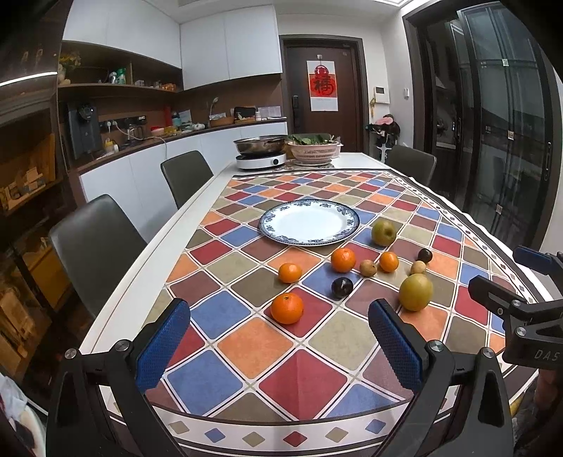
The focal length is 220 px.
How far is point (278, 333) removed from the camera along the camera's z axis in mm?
245

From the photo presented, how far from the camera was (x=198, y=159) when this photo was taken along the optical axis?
3.611 feet

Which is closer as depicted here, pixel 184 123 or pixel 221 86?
pixel 221 86

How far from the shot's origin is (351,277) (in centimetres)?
31.6

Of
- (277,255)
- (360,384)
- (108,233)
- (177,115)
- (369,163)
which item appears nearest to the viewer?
(360,384)

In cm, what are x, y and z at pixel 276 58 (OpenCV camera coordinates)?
(-2.7, -173.3, 153.6)

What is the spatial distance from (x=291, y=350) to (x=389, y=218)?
399mm

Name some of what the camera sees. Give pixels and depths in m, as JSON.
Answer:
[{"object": "tablecloth", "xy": [246, 352], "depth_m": 0.225}, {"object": "white cooker", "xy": [260, 160], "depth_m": 0.930}]

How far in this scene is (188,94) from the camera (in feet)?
5.951

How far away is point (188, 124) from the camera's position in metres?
2.029

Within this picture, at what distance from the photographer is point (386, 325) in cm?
8.5

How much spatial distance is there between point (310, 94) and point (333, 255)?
2499mm

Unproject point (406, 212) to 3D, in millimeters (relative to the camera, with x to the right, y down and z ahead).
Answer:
(333, -69, 492)

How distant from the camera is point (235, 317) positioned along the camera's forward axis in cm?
27.1

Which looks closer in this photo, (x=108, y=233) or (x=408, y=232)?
(x=408, y=232)

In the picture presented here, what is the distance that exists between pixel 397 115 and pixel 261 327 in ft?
8.326

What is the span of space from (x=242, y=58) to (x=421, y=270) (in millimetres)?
2255

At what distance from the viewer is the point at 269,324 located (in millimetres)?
257
